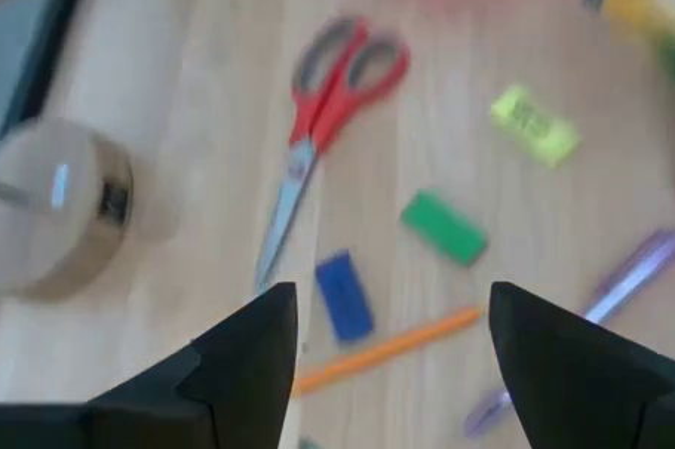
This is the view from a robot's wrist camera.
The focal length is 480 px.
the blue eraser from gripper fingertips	155 mm
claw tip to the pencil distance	144 mm
